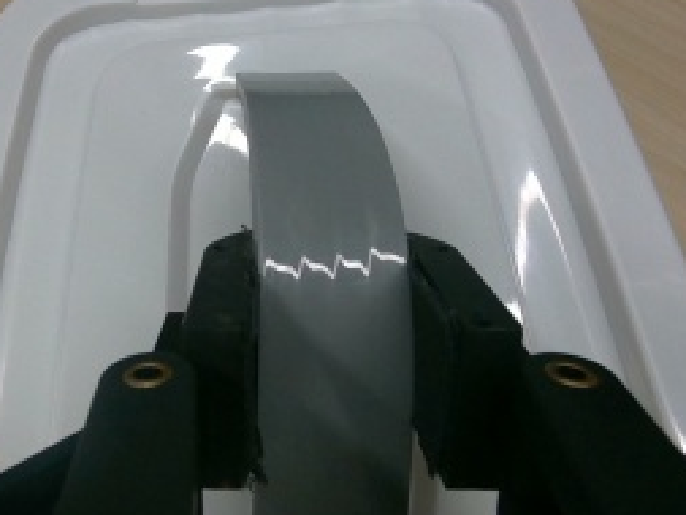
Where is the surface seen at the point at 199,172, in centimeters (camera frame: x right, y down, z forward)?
(-3.8, -2.3, 15.2)

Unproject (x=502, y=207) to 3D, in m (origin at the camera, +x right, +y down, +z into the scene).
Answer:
(0.036, -0.012, 0.139)

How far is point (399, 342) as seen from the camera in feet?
0.272

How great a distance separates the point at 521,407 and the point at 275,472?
0.034 meters

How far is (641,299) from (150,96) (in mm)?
132

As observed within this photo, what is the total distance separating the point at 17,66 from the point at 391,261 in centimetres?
13.5

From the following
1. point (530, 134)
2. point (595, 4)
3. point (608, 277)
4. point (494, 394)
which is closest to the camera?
point (494, 394)

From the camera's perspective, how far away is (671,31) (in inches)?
13.31

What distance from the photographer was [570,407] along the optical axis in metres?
0.065

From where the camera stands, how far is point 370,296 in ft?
0.271

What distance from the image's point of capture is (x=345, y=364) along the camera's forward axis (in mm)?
81

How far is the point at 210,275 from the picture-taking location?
0.083 m

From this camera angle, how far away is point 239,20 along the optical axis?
0.566 feet

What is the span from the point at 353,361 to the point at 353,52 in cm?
11.2

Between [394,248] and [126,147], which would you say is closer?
[394,248]

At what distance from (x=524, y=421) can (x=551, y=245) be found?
69mm

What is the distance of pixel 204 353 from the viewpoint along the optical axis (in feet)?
0.230

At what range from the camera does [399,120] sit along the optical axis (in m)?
0.155

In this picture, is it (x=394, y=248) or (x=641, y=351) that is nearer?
(x=394, y=248)

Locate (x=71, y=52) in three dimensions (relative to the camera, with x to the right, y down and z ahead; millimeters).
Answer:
(-81, -62, 167)

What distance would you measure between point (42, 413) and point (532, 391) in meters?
0.097

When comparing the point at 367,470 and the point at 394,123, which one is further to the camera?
the point at 394,123

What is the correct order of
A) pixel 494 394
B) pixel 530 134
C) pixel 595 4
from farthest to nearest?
1. pixel 595 4
2. pixel 530 134
3. pixel 494 394
